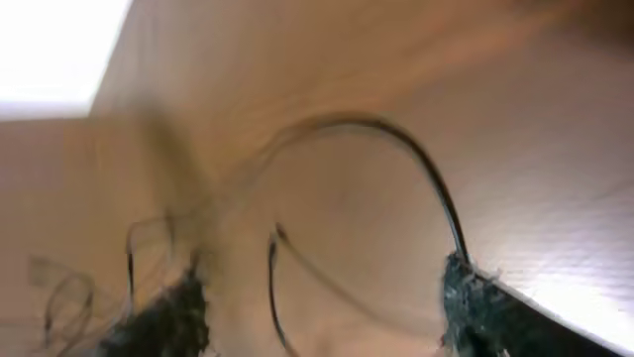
- How far would I have to move to get from point 219,216 to point 176,158 in a straight line? In millimeters, please.
- 139 millimeters.
- What distance separates point 613,53 from point 270,19? In millimeters, please.
- 250 millimeters.
- How far does point 613,53 lie from the point of view of this shot? In millimeters, please.
- 143 millimeters.
- Say the depth of point 610,333. In millimeters, please.
- 164 millimeters.
- Taking depth into account, what's the distance between point 554,220 and point 610,333? In millimeters, please.
- 62 millimeters.
